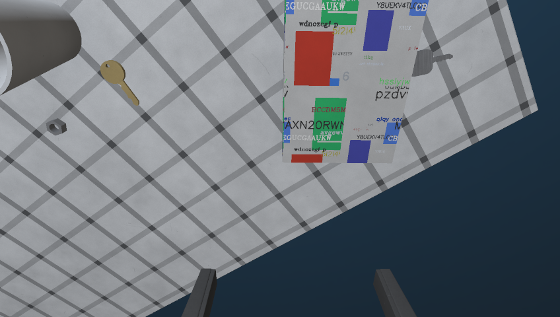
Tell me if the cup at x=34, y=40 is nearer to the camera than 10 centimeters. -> no
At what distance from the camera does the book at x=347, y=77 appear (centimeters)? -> around 27.7 centimeters
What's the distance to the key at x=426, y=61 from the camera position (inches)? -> around 11.6 inches
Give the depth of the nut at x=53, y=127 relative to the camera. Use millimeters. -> around 326 millimeters
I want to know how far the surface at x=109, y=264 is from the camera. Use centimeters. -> around 43.7 centimeters
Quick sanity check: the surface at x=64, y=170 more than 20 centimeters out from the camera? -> yes
